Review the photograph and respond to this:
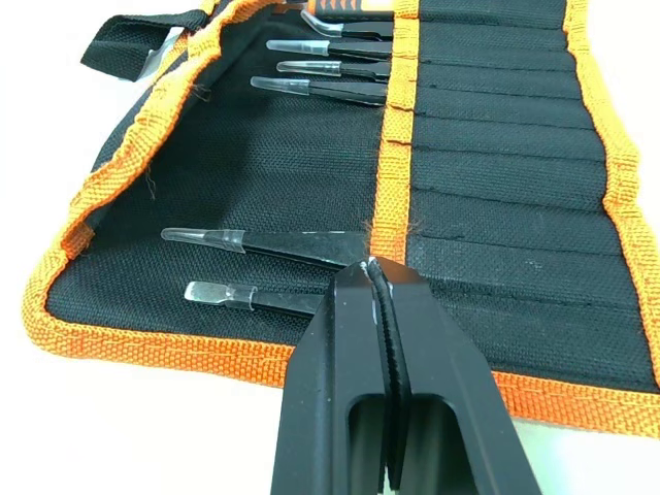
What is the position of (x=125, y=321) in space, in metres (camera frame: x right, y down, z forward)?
(-0.050, 0.019, 0.099)

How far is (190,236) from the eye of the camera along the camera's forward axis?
0.114m

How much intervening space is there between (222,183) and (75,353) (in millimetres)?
61

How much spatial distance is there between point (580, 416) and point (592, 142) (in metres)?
0.083

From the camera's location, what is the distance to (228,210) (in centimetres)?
12.0

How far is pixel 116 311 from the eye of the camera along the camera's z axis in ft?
0.326

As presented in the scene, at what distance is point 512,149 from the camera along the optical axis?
124 mm

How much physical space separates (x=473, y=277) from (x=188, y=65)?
4.17 inches

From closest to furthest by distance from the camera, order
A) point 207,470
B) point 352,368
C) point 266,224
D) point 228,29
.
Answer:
1. point 352,368
2. point 207,470
3. point 266,224
4. point 228,29

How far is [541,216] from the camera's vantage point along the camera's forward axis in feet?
0.367

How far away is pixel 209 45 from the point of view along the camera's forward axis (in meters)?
0.129

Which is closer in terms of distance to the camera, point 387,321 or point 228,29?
point 387,321

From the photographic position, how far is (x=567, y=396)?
8.8 cm

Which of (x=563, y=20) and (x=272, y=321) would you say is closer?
(x=272, y=321)

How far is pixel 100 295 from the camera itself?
0.103 m

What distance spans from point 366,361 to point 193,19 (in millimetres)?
167

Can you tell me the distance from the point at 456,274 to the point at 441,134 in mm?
51

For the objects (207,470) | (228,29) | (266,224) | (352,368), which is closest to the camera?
(352,368)

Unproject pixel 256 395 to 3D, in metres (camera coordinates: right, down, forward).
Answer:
(-0.017, 0.034, 0.092)

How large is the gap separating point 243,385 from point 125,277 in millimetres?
44

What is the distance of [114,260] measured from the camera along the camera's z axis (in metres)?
0.110

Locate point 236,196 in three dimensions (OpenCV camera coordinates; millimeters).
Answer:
(-28, -15, 123)

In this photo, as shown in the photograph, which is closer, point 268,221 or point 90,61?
point 268,221
